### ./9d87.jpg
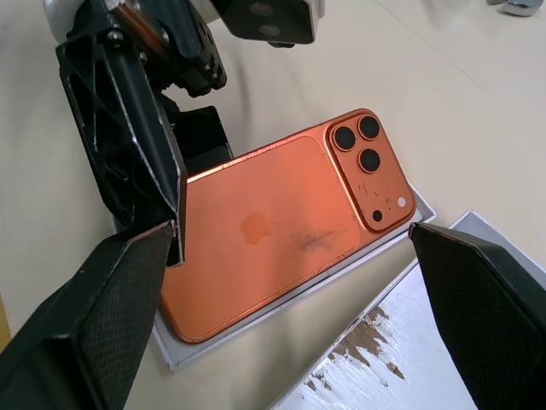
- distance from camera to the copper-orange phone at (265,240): 19.4 cm
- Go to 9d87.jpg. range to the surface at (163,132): 10.5 cm
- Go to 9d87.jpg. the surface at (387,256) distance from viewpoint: 21.1 cm
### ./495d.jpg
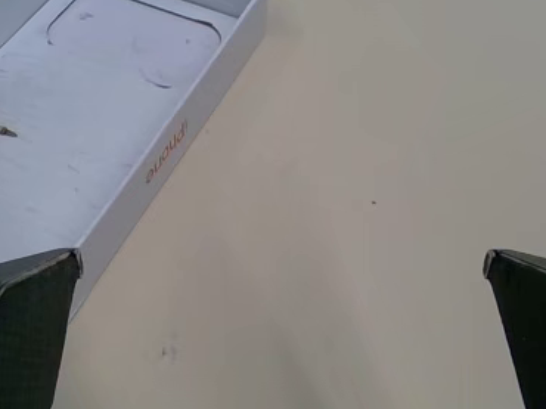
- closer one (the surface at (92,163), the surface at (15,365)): the surface at (15,365)
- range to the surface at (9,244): 18.9 cm
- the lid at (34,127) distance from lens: 22.0 cm
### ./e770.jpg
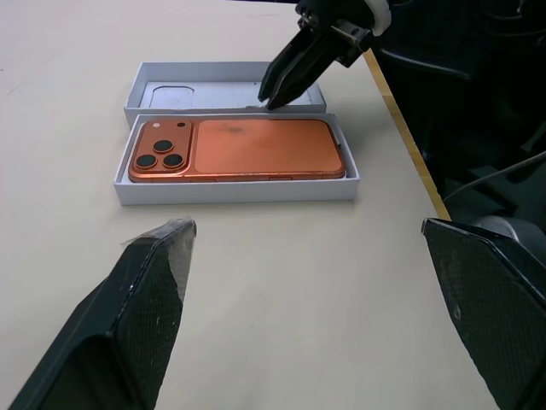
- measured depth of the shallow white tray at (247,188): 23.4 cm
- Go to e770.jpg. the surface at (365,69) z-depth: 40.1 cm
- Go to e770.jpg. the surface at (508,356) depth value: 6.6 cm
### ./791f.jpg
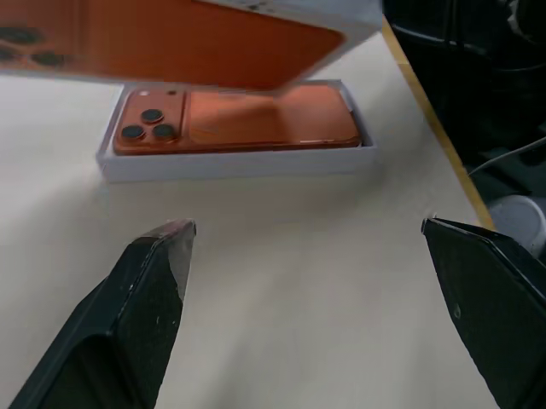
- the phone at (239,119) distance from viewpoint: 22.0 cm
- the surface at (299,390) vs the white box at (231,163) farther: the white box at (231,163)
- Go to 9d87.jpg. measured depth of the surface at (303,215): 20.0 cm
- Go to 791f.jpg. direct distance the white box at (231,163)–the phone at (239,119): 3.3 cm
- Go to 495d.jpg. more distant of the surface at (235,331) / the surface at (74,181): the surface at (74,181)
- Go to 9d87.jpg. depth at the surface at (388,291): 19.9 cm
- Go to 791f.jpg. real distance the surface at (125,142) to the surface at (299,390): 16.3 cm
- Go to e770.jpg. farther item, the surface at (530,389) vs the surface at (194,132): the surface at (194,132)
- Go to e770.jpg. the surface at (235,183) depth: 23.2 cm
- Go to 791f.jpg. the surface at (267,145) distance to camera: 20.7 cm
